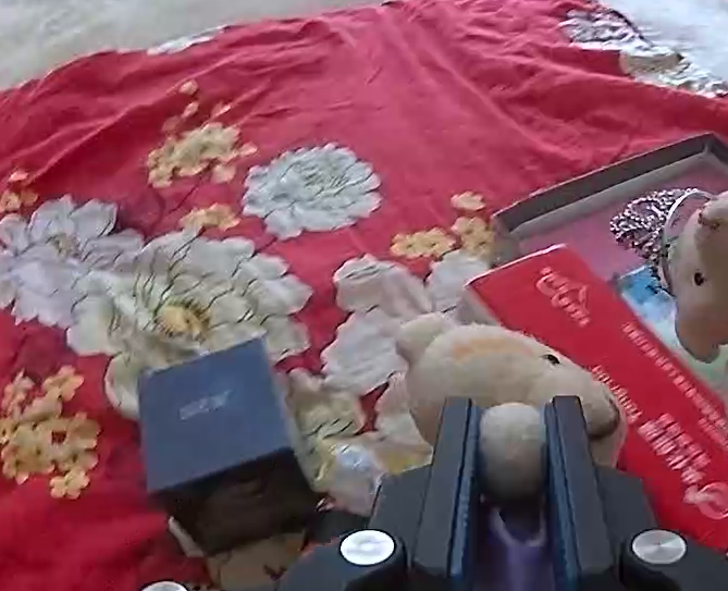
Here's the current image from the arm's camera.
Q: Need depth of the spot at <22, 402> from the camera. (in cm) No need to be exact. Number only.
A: 40
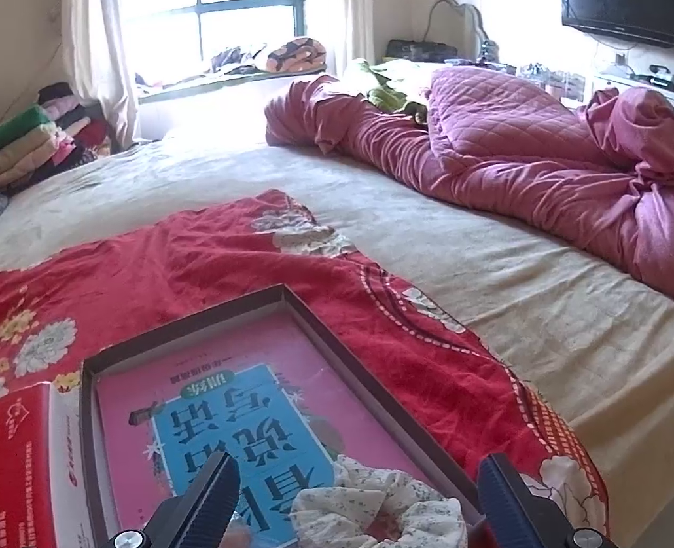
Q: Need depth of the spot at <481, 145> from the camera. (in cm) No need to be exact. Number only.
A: 71
